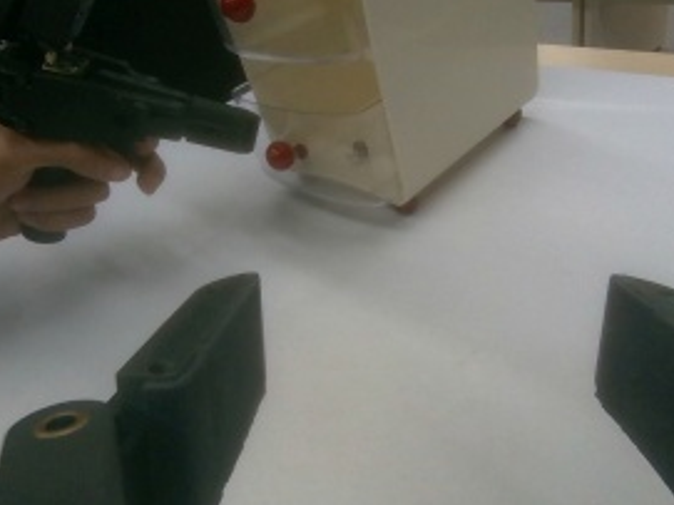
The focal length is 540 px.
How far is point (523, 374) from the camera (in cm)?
22.9
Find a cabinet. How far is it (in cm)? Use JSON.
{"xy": [441, 60], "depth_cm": 30.2}
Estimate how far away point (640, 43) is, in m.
1.761
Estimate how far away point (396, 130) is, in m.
0.292
